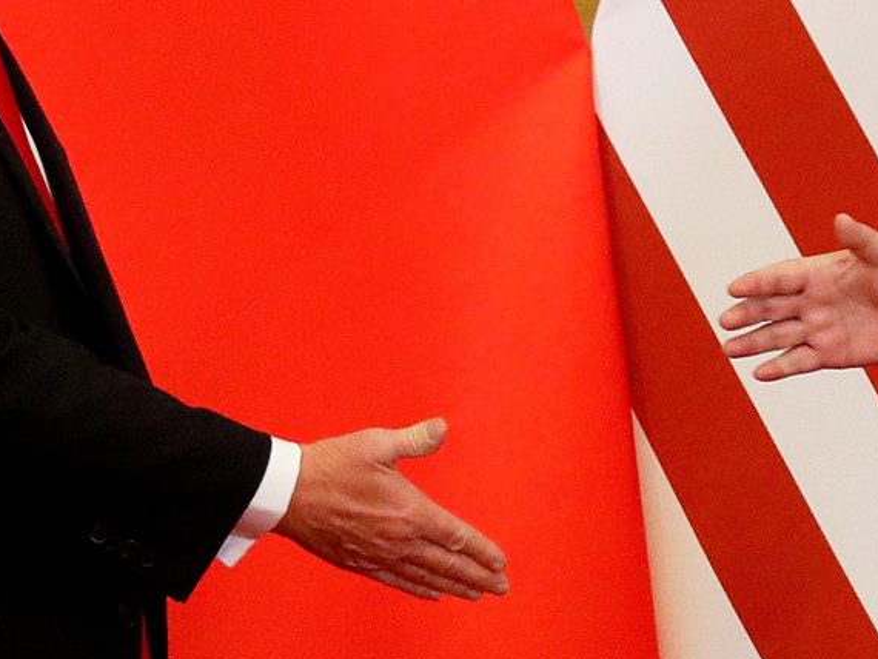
range to the white shirt cuff at pixel 265,501 = 1.53 m
